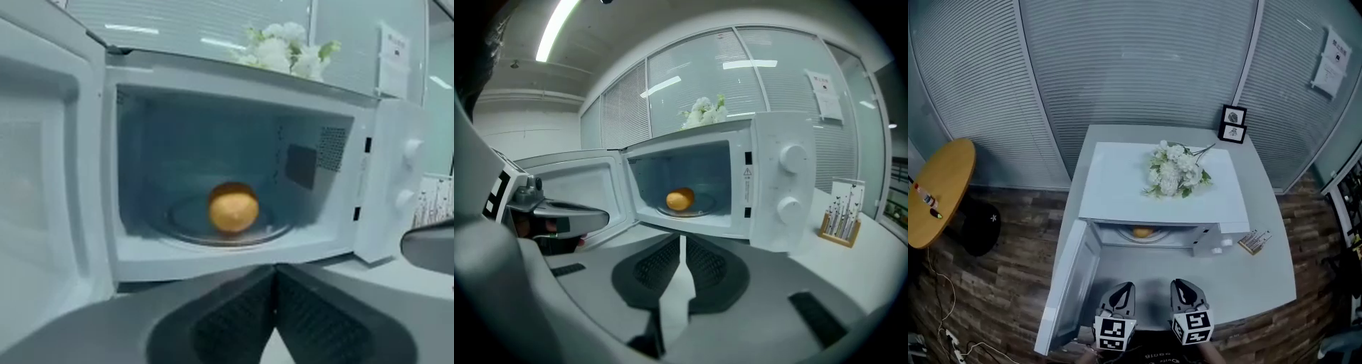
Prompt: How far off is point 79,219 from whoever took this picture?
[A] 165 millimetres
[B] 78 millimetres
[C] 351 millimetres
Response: [A]

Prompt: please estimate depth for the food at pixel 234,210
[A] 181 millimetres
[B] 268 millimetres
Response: [B]

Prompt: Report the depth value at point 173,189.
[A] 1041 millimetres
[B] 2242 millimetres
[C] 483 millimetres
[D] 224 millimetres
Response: [C]

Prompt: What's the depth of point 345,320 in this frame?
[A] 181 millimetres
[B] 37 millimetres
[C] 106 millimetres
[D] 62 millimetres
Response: [D]

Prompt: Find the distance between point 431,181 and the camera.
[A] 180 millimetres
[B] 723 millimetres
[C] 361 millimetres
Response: [C]

